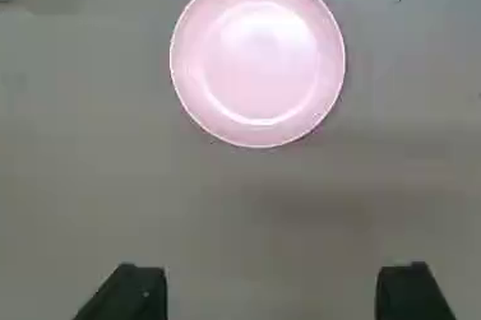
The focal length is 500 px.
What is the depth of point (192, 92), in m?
0.572
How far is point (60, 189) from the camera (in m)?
0.612
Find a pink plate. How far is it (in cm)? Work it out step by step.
Location: (258, 46)
Edge pixels: (170, 59), (345, 59)
Size in pixels = 345 - 170 = 175 px
Physical size ≈ 19.9 cm
Distance from the camera = focal length × physical size / size in pixels = 500 × 19.9 / 175 = 56.9 cm
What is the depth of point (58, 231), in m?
0.620
